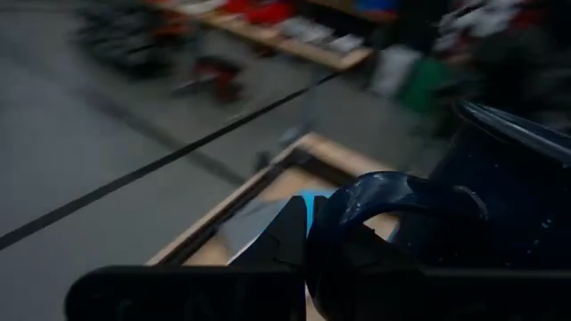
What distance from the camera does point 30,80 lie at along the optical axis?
2330 mm

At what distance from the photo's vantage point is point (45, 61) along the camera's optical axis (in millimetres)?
2652

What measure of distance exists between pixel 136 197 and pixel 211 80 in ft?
5.164

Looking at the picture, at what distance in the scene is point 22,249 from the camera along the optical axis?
123.5 cm

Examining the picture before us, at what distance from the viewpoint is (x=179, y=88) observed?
2735 mm

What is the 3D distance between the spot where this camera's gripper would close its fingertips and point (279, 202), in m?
0.462

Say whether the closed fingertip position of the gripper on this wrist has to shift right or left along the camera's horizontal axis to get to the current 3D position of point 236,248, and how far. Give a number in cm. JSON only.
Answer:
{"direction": "left", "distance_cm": 9.0}

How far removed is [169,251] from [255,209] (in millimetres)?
167

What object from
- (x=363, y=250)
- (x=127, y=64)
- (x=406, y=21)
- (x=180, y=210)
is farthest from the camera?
(x=406, y=21)

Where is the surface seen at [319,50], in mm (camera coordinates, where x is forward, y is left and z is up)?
(2032, -229, 795)

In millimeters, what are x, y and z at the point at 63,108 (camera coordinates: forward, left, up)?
(2132, 1668, 409)

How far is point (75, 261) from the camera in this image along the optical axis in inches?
48.80

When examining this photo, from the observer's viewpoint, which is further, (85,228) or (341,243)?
(85,228)

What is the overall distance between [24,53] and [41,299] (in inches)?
105.56

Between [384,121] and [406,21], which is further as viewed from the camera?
[406,21]

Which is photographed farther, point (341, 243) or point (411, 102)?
point (411, 102)

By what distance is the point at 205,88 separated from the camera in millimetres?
2869

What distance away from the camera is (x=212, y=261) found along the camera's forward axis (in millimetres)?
439

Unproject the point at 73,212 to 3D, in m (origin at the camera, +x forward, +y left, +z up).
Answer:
(1.436, 1.074, -0.249)

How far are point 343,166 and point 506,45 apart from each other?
444 millimetres

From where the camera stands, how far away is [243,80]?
3.345 metres

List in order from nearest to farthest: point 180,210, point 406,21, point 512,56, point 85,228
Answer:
point 512,56, point 85,228, point 180,210, point 406,21

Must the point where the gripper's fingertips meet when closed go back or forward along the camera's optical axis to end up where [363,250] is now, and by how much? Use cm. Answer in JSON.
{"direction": "back", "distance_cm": 4.3}

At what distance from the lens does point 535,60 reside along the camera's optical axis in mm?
310

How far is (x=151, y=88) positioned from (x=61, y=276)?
76.59 inches

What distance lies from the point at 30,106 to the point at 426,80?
3.737 meters

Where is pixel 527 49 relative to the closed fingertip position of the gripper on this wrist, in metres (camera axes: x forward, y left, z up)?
(0.196, -0.247, 0.140)
